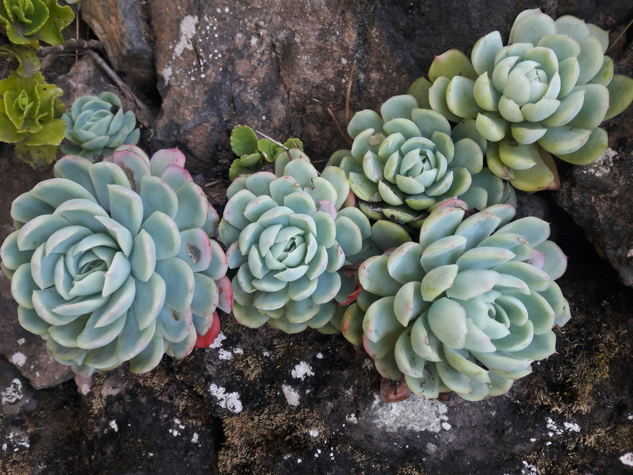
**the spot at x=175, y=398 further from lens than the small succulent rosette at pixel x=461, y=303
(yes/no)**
Yes.

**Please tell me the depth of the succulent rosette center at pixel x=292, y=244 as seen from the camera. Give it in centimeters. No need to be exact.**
I'd say 22 cm.

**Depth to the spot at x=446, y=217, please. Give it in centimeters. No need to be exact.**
21 cm or so.

